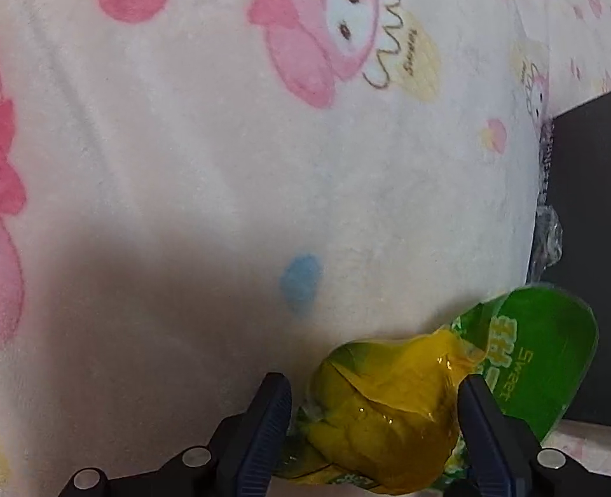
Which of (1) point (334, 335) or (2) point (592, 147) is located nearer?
(1) point (334, 335)

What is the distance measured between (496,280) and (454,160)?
0.205 feet

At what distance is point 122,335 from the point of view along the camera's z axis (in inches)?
3.65

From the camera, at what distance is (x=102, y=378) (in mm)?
89

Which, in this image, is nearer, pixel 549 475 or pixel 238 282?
pixel 549 475

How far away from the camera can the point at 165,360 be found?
9.8 centimetres

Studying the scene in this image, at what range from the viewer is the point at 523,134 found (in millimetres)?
204

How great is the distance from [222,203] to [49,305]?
5.5 centimetres

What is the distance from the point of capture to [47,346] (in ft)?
0.269

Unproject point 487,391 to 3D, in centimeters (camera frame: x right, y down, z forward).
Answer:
(4.8, 3.8, 9.2)

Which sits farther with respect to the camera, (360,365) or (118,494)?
(360,365)

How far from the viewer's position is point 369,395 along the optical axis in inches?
4.04

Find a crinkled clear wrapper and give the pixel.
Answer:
(548, 231)

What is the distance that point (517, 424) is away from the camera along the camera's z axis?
0.268ft

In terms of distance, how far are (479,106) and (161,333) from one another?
172 mm

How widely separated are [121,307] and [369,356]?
7.3 cm

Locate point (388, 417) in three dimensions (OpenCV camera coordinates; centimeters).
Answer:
(2.2, 4.7, 10.0)

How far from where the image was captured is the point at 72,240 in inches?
3.45
